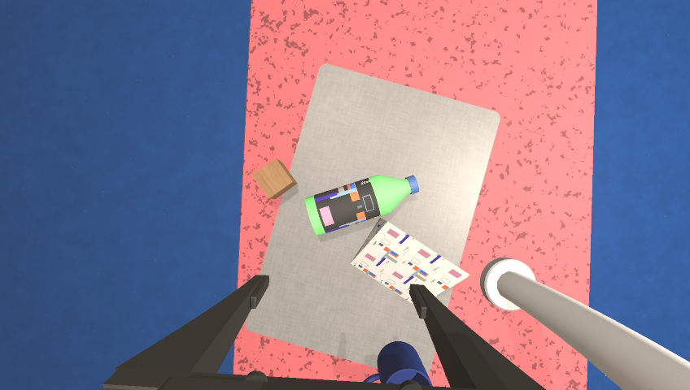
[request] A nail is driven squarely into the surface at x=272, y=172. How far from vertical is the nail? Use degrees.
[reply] 0 degrees
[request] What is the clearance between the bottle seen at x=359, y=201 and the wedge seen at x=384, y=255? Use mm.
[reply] 6 mm
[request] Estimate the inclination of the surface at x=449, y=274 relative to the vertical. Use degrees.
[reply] 45 degrees
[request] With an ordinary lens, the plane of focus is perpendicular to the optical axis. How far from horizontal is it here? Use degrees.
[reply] 1 degree
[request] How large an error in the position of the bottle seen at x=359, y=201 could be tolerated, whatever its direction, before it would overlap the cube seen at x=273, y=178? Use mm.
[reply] 33 mm
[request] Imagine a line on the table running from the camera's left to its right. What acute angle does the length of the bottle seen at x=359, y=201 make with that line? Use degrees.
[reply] 18 degrees
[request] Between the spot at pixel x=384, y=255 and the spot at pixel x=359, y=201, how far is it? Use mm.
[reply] 99 mm
